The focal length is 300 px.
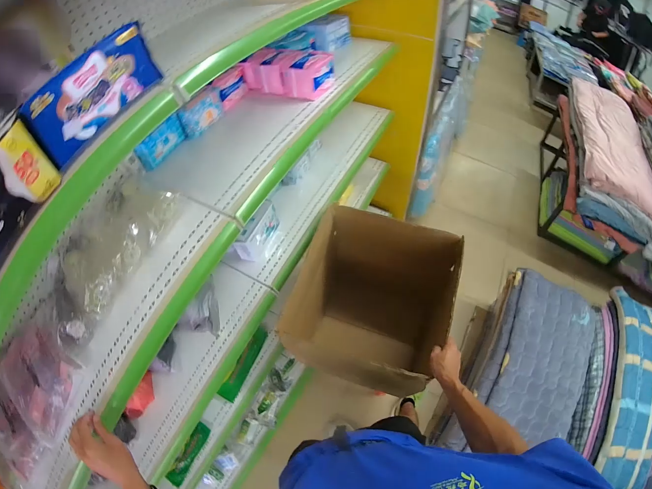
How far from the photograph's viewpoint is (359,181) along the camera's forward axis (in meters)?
1.404

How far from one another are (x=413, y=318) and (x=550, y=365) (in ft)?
2.173

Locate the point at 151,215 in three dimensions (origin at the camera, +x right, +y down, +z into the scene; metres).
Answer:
(-0.317, -0.054, 0.485)

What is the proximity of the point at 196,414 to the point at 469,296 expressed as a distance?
1687 mm

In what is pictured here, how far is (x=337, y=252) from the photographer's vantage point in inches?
47.61

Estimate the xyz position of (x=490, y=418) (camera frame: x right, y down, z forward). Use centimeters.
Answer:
(28.9, 30.5, 41.0)

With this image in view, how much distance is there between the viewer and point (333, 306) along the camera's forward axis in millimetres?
1430

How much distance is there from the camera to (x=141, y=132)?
28.6 cm

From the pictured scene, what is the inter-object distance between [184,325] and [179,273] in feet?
1.161

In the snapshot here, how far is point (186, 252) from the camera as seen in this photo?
1.656 ft

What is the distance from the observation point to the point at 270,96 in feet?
2.561

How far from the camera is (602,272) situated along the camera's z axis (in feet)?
5.999

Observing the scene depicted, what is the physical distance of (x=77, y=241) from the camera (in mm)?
507

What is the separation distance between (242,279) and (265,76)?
1.878 feet

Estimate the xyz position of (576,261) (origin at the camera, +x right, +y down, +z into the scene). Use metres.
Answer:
(2.120, 0.136, 1.920)

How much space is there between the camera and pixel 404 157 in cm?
143.8

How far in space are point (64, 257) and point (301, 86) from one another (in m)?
0.693
